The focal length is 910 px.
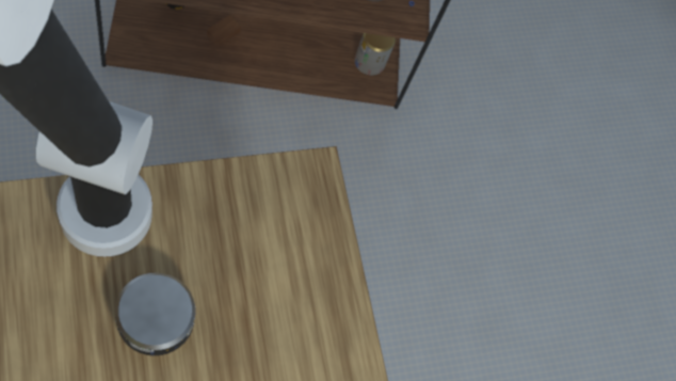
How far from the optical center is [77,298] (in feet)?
3.230

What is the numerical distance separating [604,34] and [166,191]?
5.283 feet

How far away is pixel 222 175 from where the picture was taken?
3.525 feet

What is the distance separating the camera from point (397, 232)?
6.645 ft

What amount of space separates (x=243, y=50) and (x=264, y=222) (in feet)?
3.725

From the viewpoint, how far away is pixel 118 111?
0.843 m

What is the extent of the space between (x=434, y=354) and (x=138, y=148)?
1204 mm

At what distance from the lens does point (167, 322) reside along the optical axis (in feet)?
3.137

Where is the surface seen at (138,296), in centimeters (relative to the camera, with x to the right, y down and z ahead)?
(-21.3, 11.2, 96.2)

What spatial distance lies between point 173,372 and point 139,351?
0.142 feet

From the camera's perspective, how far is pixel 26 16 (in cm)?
44.4

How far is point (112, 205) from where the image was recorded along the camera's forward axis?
36.92 inches

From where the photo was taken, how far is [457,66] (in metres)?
2.233

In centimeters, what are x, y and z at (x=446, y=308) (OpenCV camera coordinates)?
(23.2, 25.4, 197.3)

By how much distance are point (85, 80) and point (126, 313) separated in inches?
14.67

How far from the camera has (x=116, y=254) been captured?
3.305 ft

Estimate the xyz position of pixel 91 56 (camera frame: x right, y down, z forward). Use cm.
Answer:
(-56.4, -30.7, 206.8)
